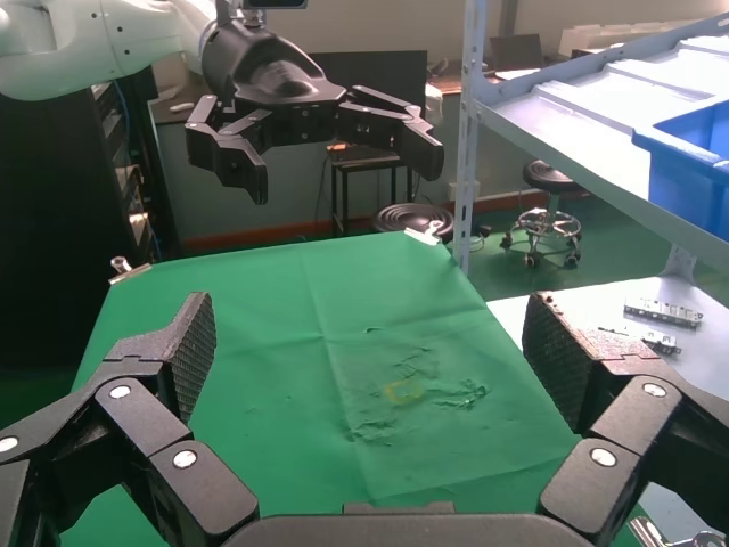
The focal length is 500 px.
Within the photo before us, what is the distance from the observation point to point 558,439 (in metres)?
0.582

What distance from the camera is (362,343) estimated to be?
0.752 metres

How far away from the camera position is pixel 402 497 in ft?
1.708

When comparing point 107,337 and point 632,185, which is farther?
point 107,337

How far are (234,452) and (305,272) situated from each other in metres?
0.422

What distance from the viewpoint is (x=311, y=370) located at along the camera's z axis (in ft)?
2.297

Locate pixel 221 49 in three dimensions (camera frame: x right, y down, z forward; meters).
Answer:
(-0.122, -0.190, 0.418)

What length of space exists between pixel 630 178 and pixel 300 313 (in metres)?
0.517

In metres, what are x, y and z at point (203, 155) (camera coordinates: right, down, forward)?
(-0.103, -0.075, 0.314)

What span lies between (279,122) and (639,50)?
0.623m

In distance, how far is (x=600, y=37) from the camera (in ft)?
9.162

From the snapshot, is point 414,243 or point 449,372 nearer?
point 449,372

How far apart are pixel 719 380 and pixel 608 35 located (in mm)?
2670

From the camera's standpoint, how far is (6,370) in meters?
2.277

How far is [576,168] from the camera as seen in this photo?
0.556 metres

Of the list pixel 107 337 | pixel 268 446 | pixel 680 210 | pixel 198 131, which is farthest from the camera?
pixel 107 337

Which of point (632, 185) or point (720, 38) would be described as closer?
point (632, 185)

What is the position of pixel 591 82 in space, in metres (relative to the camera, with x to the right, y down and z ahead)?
(0.312, -0.263, 0.697)

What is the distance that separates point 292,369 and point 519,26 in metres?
2.783

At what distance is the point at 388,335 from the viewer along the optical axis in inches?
30.10

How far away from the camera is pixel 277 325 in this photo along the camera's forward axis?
800mm

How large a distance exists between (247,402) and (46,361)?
7.192 feet

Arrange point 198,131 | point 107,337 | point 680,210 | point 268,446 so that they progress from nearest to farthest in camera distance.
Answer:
1. point 198,131
2. point 680,210
3. point 268,446
4. point 107,337
